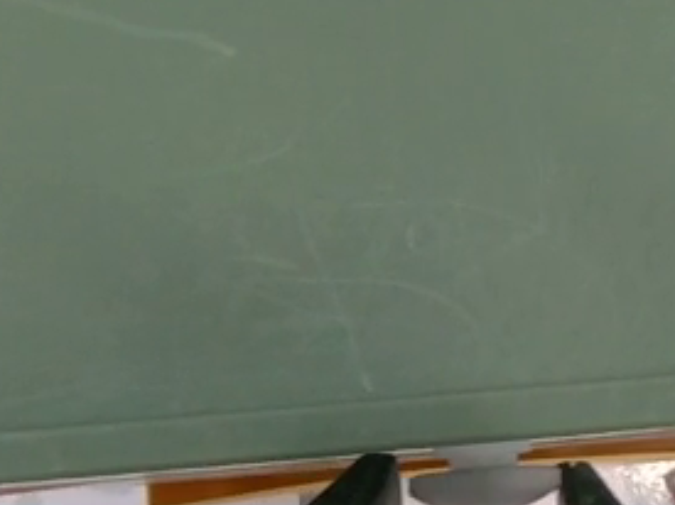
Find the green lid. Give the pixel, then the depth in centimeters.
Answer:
(462, 77), 10.9 centimeters

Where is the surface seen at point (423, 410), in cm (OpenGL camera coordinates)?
(0.9, -1.7, -10.0)

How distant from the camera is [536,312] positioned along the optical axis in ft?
0.33

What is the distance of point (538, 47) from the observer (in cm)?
10.8

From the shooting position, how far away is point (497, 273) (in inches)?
4.05

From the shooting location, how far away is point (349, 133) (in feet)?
0.36

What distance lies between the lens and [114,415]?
107 mm

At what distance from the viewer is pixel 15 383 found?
4.32 inches

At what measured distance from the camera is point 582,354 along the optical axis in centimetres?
9.9

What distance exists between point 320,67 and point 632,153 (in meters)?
0.04

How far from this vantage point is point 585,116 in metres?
0.10

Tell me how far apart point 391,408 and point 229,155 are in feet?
0.11

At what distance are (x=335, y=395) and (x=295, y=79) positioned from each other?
36 mm

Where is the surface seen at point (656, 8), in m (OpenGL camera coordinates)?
(0.036, 0.028, -0.107)
